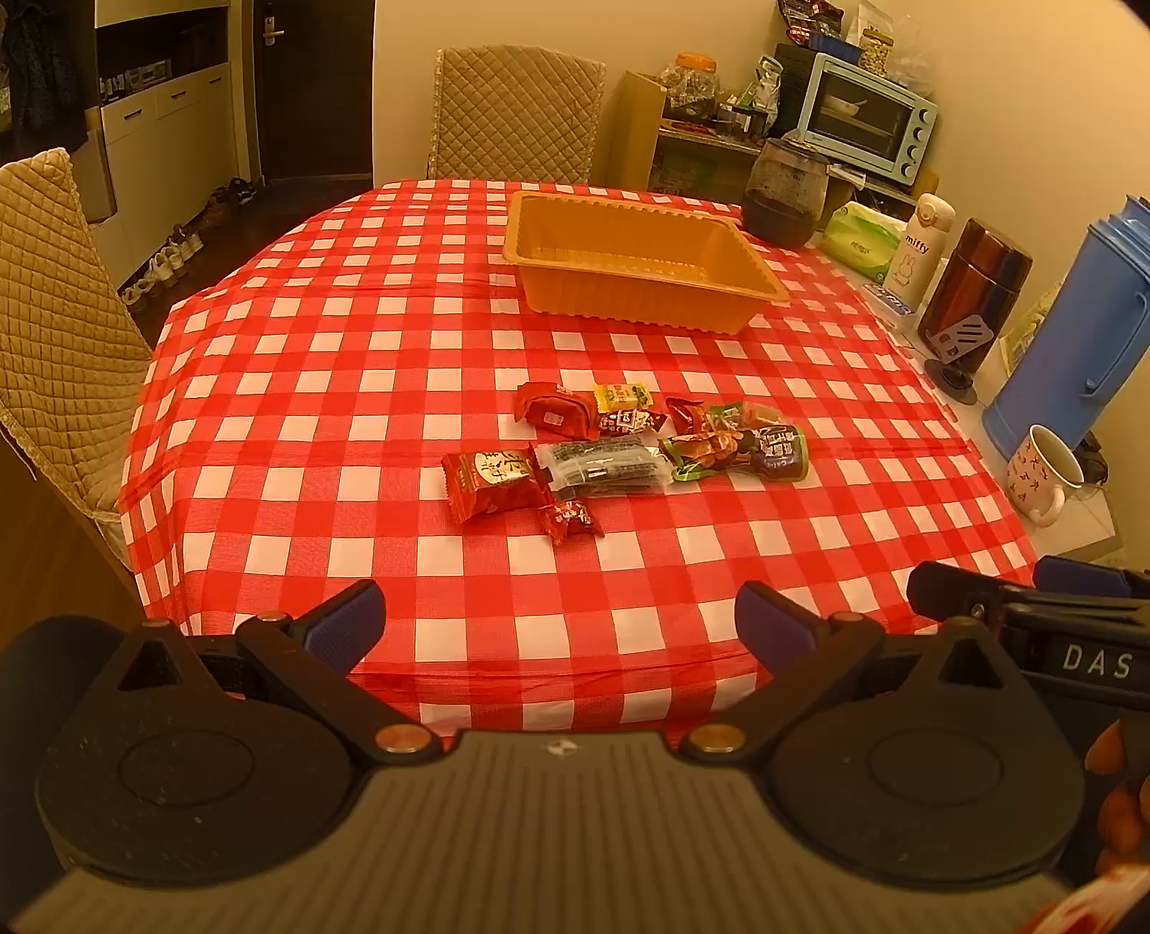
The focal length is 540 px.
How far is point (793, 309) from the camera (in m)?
0.589
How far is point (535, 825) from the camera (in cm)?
4.6
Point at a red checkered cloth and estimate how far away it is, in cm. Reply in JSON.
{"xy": [309, 394], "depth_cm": 39.5}
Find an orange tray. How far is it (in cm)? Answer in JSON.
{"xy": [553, 238], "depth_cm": 60.5}
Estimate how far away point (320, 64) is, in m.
2.219
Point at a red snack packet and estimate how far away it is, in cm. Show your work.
Position in the image: (489, 481)
Endpoints: (448, 490), (536, 472)
Size in pixels = sqrt((536 - 448)^2 + (490 - 472)^2) = 90 px
Physical size: about 5.5 cm
Depth = focal length * physical size / size in pixels = 540 * 5.5 / 90 = 33.0 cm
